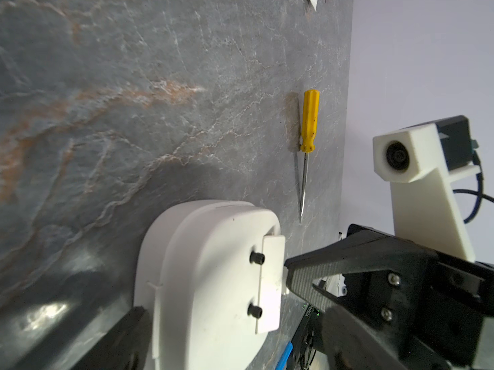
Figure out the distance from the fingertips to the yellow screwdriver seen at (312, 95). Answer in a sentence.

The Euclidean distance from the gripper fingertips to the yellow screwdriver seen at (312, 95) is 9.6 in.

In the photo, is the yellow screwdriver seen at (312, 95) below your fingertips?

No.

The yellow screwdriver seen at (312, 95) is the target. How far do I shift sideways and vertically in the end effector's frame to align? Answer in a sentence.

To line the gripper up with the yellow screwdriver seen at (312, 95) in its own frame, it should move 3.6 in to the right and 2.4 in up.

